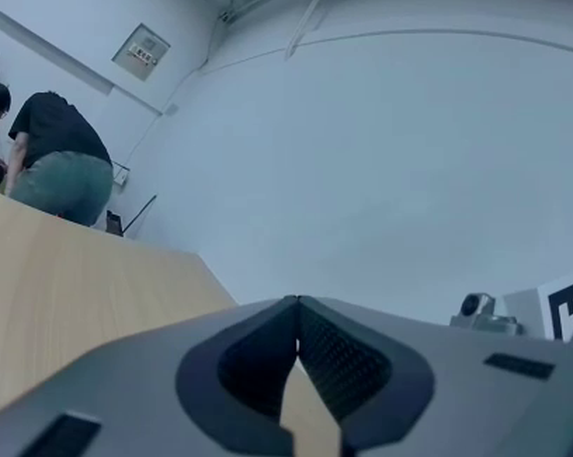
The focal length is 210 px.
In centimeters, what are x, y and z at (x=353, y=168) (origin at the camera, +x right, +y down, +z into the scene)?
(22.6, -19.8, 67.1)

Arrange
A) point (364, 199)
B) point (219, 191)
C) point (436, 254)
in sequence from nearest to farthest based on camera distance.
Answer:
point (436, 254)
point (364, 199)
point (219, 191)

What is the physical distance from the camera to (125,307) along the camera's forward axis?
0.47 meters

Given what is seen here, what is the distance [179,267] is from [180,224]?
487 millimetres

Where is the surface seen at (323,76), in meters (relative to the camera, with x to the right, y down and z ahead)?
(0.177, -0.720, 0.836)

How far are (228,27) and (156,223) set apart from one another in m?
2.56

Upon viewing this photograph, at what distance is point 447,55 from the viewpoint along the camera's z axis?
1.645 feet

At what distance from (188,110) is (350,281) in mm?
2050

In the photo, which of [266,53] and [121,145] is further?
[121,145]

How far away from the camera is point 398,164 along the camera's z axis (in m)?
0.58

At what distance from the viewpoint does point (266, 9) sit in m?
1.50

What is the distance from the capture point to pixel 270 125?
0.97m

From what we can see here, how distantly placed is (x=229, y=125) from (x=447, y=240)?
1265mm

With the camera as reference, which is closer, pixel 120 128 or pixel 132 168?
pixel 120 128

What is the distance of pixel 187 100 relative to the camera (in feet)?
6.11

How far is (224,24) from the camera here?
1.86 m

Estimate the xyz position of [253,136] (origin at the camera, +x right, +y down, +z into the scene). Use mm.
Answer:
(-176, -477, 1028)

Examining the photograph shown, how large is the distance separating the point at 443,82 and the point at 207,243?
1.22m

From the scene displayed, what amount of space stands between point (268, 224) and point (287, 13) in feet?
6.01

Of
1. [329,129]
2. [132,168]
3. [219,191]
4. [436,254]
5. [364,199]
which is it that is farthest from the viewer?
[132,168]

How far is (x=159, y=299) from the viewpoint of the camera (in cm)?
59.0

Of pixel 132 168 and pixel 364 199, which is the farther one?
pixel 132 168

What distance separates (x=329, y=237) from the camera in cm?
67.5
